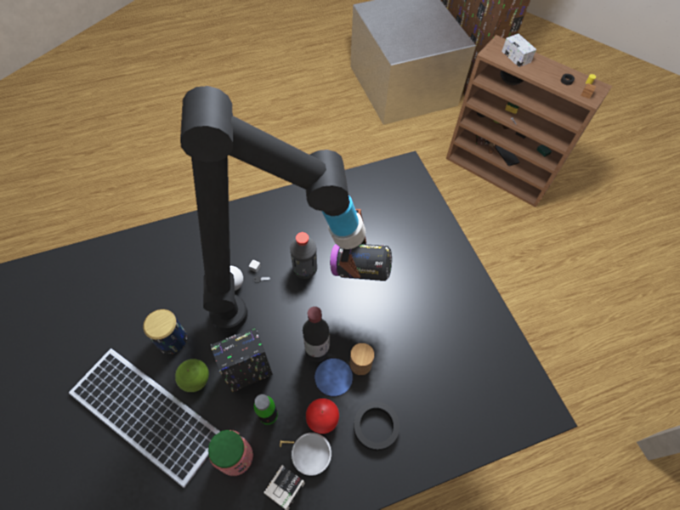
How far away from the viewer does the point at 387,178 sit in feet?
4.85

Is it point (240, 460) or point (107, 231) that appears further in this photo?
point (107, 231)

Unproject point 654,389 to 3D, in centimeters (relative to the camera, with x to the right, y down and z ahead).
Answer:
(136.3, 58.5, 209.2)

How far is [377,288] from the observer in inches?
50.67

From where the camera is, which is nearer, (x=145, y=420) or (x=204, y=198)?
(x=204, y=198)

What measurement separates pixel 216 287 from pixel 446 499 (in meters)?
1.38

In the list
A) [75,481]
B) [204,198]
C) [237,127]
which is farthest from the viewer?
[75,481]

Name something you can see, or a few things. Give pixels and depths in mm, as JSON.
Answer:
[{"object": "can", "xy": [165, 331], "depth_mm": 1098}, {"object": "box", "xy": [241, 359], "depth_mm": 1012}, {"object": "bottle", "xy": [303, 256], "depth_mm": 1202}, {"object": "keyboard", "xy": [146, 416], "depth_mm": 1093}]

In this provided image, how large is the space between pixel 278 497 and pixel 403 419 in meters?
0.32

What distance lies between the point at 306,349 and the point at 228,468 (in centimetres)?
30.4

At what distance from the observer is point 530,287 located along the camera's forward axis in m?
2.33

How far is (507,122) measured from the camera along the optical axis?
231.3 centimetres

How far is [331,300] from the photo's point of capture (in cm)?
126.7

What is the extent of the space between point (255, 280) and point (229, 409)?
1.110 ft

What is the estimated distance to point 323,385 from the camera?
45.24 inches

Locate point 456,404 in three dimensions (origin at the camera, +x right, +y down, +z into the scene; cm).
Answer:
(27.3, 35.2, 113.6)

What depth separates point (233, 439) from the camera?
97.3 cm

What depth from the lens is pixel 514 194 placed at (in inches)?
102.55
